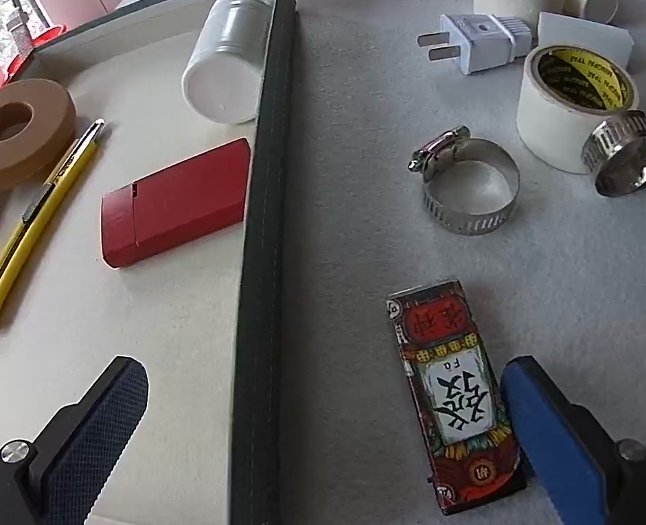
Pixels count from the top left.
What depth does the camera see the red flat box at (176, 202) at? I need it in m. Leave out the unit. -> 0.155
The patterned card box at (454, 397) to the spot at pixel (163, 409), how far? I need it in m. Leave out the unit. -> 0.093
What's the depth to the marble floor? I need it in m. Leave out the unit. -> No marble floor visible
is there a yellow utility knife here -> Yes
